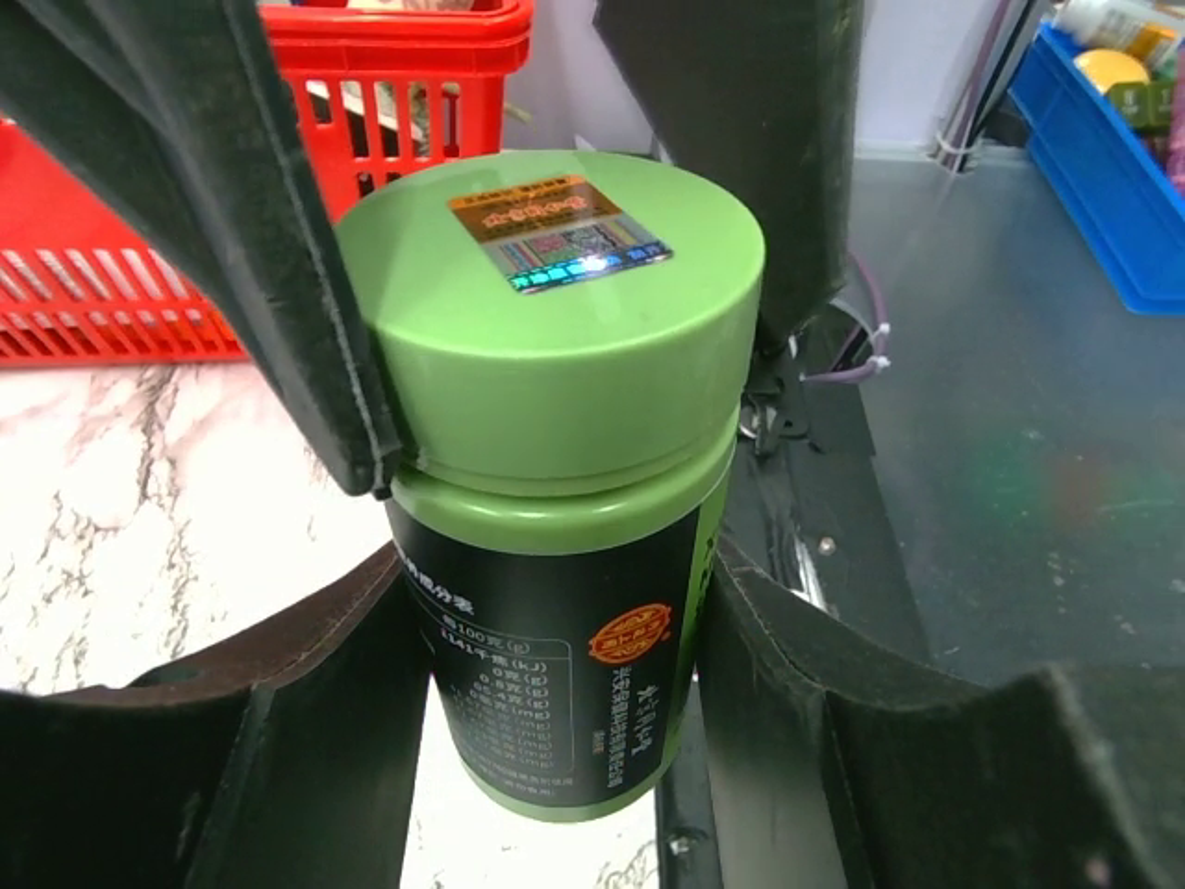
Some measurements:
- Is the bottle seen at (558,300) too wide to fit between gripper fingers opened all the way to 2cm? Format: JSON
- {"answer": true}
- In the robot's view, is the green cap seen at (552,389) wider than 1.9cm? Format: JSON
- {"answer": true}
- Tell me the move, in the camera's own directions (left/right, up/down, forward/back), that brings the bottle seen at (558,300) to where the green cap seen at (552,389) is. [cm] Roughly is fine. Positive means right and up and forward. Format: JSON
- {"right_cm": 0, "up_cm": -1, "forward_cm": 0}
